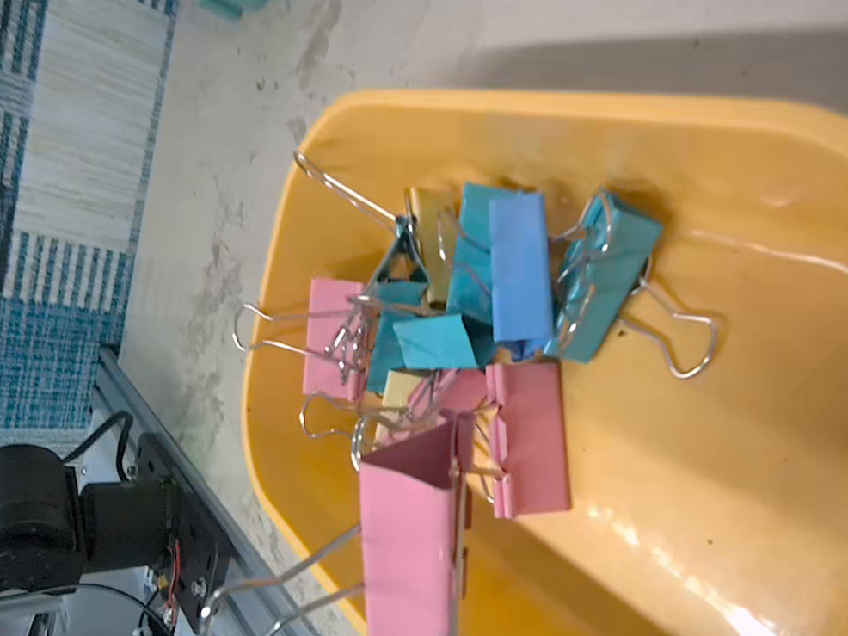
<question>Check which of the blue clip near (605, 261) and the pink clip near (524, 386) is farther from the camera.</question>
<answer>I think the pink clip.</answer>
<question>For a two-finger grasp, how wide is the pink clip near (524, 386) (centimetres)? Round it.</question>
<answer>I'd put it at 3 cm.</answer>
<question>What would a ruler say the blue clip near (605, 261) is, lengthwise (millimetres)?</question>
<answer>It measures roughly 52 mm.</answer>
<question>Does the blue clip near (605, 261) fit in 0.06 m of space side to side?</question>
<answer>Yes</answer>
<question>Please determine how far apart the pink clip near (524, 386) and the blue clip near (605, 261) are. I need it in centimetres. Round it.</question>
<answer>They're about 5 cm apart.</answer>
